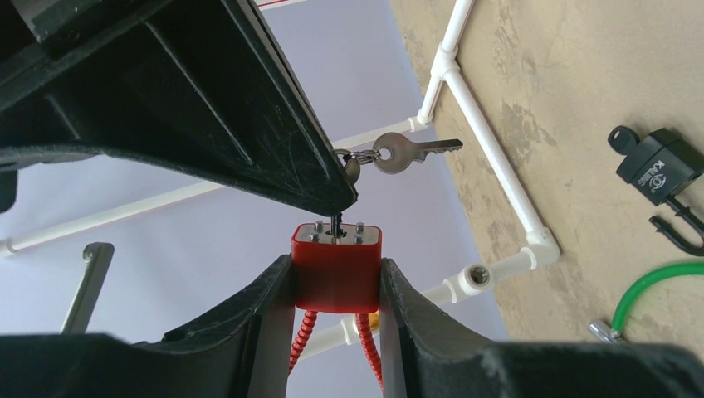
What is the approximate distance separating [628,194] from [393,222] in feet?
1.55

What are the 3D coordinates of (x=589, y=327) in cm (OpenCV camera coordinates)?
(30.2, 16.3, 45.8)

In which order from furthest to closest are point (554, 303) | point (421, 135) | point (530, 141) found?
point (421, 135) > point (554, 303) > point (530, 141)

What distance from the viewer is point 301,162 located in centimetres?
11.7

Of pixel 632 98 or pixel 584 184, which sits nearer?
pixel 632 98

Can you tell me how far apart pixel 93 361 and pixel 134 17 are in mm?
93

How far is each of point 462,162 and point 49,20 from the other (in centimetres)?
69.2

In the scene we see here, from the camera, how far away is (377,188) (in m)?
0.80

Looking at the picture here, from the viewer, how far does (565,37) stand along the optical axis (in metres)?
0.39

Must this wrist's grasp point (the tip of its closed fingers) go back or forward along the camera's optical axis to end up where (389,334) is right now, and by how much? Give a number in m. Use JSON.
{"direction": "back", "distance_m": 0.053}

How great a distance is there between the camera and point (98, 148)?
10.7 centimetres

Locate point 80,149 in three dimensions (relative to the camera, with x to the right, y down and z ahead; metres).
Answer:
(-0.083, -0.016, 0.106)

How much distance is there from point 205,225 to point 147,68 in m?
0.68

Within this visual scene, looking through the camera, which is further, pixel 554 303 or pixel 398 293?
pixel 554 303

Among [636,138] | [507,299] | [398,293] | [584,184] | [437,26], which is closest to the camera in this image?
[398,293]

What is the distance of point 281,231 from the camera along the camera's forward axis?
751 mm

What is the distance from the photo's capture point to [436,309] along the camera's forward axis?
3.46 inches

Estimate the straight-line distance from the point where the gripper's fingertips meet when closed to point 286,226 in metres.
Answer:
0.62

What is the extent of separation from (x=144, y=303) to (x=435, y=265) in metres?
0.60

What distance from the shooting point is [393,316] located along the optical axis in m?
0.09

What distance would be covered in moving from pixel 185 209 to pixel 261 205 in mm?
152

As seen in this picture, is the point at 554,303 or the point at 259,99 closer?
the point at 259,99

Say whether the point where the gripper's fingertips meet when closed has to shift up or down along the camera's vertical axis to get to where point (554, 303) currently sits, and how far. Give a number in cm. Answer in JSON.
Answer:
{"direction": "down", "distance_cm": 13.4}

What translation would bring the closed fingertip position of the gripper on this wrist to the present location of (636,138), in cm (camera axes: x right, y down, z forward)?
(26.8, -8.3, 18.1)

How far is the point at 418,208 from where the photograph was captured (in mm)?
806

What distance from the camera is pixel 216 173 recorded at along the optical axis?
0.382 feet

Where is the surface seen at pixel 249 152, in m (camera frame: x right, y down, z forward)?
(-0.035, -0.016, 0.115)
